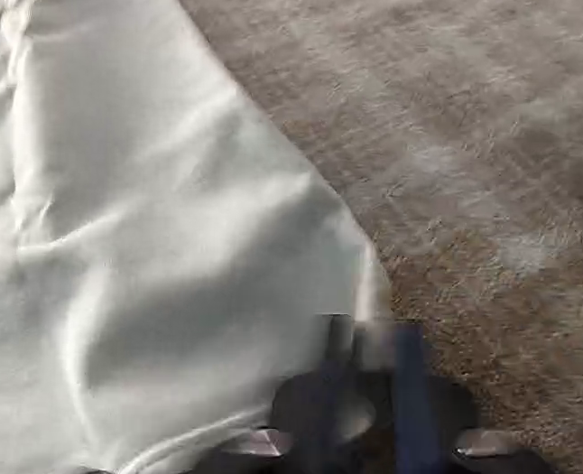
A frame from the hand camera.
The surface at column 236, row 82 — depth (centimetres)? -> 18.0
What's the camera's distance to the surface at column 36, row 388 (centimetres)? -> 11.8
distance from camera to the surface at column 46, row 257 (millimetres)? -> 134
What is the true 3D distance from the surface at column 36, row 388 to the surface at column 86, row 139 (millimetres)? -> 76
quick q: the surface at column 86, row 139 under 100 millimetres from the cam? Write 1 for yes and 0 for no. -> 0
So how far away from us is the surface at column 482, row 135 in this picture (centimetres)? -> 16.4
